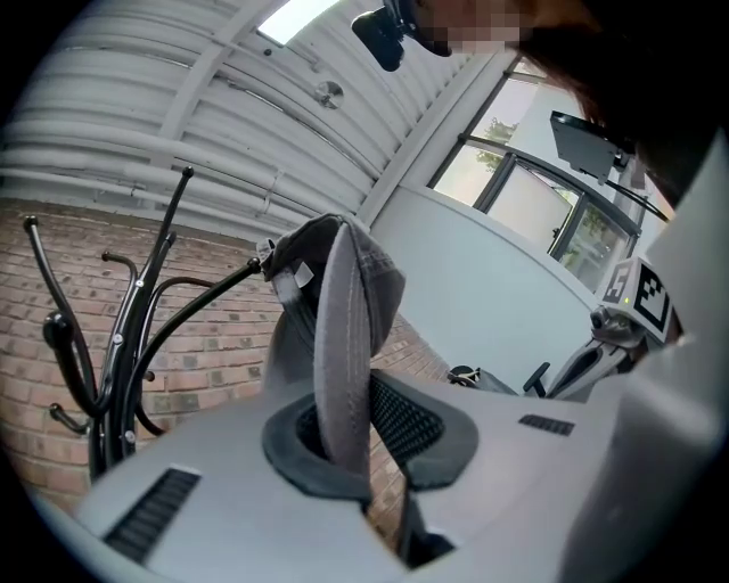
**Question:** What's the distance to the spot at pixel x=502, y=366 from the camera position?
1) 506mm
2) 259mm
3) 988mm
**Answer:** 3)

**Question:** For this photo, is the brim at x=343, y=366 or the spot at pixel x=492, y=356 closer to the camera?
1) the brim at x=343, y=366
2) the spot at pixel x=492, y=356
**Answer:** 1)

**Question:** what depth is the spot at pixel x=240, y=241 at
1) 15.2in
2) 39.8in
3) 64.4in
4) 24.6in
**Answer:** 2)

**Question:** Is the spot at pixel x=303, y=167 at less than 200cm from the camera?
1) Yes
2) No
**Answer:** 1)

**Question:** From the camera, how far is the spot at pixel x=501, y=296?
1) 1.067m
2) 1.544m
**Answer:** 1)

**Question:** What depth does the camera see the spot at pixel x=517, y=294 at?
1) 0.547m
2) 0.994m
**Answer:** 2)

